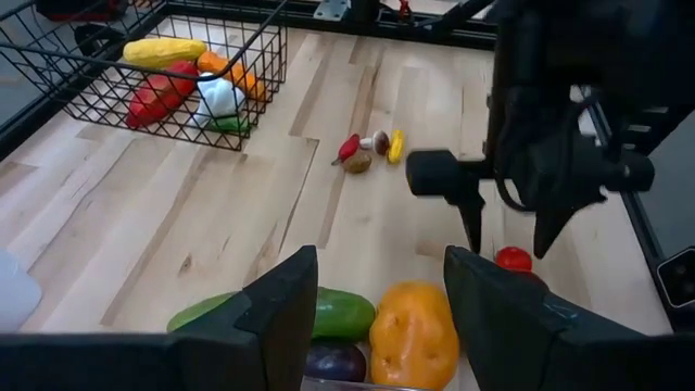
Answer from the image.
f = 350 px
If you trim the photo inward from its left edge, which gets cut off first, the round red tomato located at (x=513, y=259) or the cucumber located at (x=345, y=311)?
the cucumber
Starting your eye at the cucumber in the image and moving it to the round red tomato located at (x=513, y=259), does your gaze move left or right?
right
